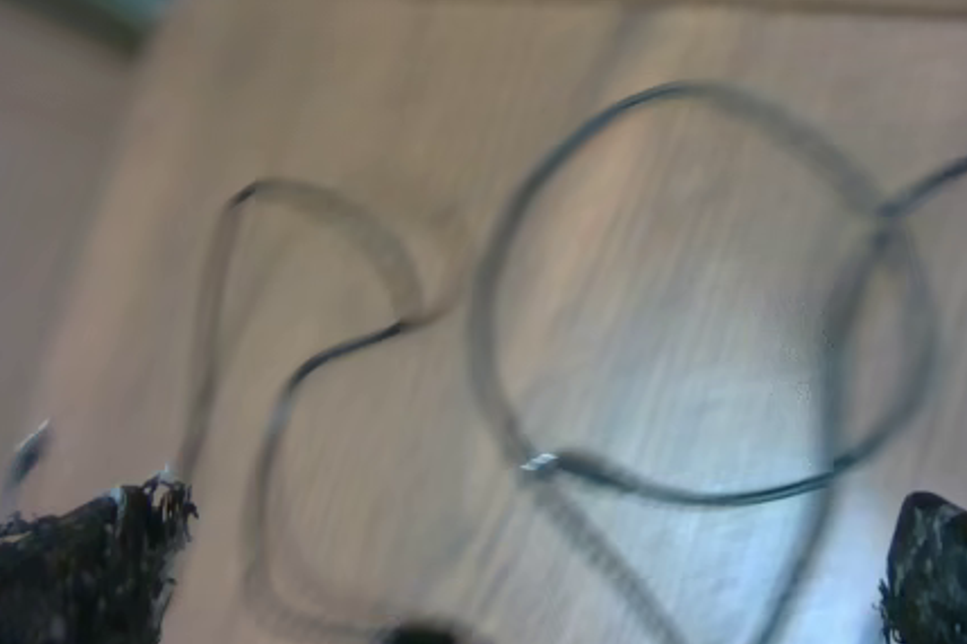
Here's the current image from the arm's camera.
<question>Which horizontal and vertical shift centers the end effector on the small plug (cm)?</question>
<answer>5.2 to the left and 22.0 down</answer>
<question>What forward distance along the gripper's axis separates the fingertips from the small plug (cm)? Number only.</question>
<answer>15.6</answer>
